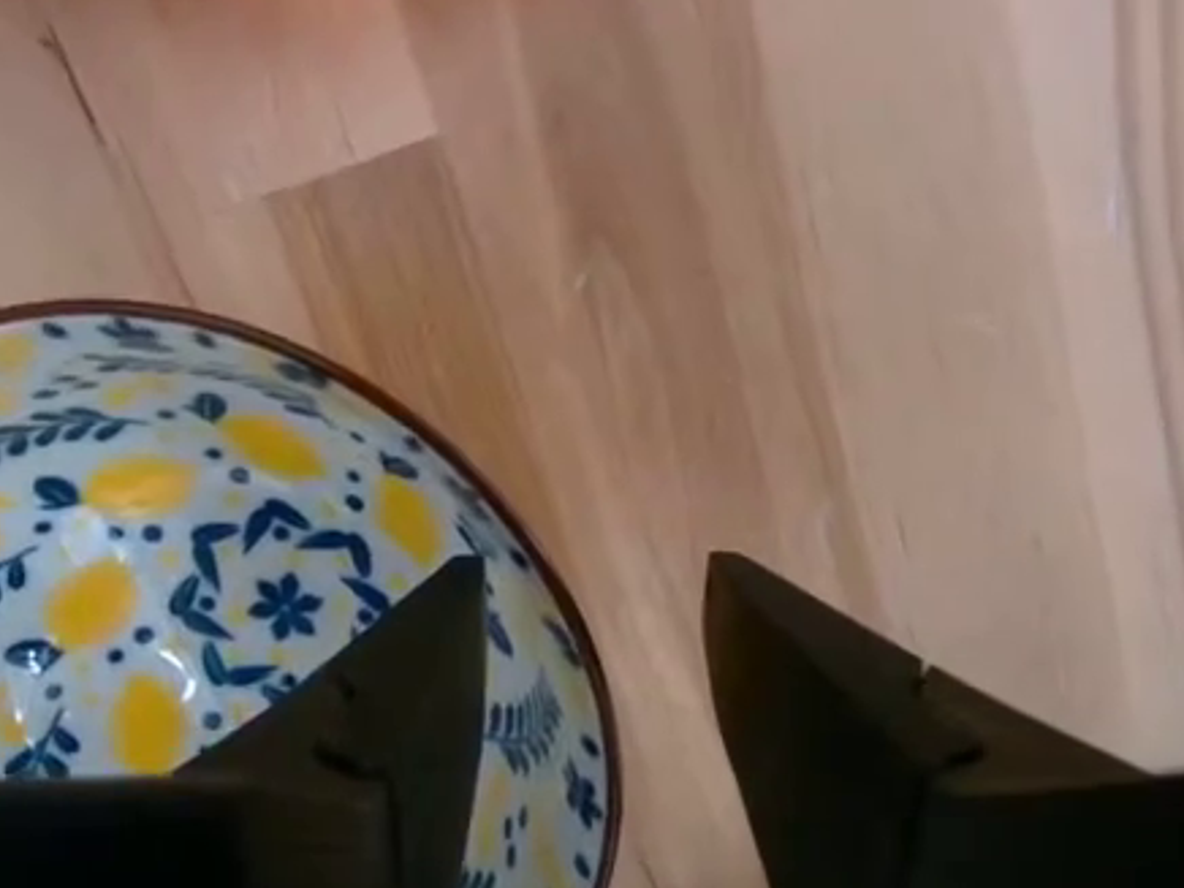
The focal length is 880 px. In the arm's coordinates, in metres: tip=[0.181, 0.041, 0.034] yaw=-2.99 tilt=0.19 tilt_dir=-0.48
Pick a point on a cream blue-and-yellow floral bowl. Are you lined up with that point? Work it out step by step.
Cream blue-and-yellow floral bowl: pixel (104, 506)
Going straight down, the gripper lands at: (628, 478)
Gap right in the image ~ -0.086 m
Gap up in the image ~ -0.002 m
Image right, in the arm's axes = (cos(yaw), sin(yaw)) = (cos(-2.99), sin(-2.99)) = (-0.989, -0.151)
Image up, in the arm's axes = (-sin(yaw), cos(yaw)) = (0.151, -0.989)
Move = gap right * image right + gap up * image up = -0.086 * (-0.989, -0.151) + (-0.002) * (0.151, -0.989) = (0.085, 0.015) m
Target = tip + move = (0.181, 0.041) + (0.085, 0.015) = (0.266, 0.056) m
Length of the move = sqrt(0.085**2 + 0.015**2) = 0.086 m
Lined up (within 0.02 m)? 0.086 >= 0.02, so no
